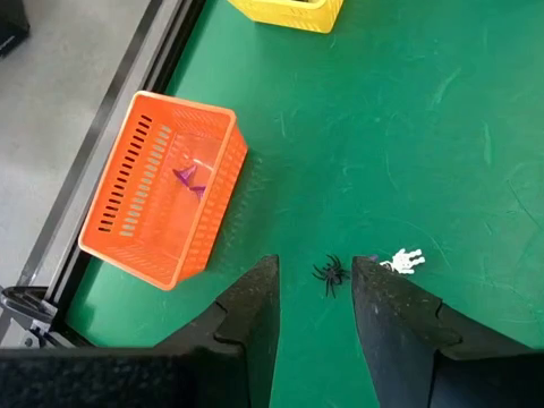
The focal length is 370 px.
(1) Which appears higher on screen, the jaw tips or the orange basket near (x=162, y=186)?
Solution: the orange basket near (x=162, y=186)
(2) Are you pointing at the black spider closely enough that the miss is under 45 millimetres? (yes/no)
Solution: no
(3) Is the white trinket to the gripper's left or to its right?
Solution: right
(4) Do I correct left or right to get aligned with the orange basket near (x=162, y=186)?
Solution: left
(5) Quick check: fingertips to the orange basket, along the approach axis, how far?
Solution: 258 millimetres
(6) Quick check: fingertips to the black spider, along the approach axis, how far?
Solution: 167 millimetres
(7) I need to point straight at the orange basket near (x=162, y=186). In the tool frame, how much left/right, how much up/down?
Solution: left 133 millimetres, then down 51 millimetres
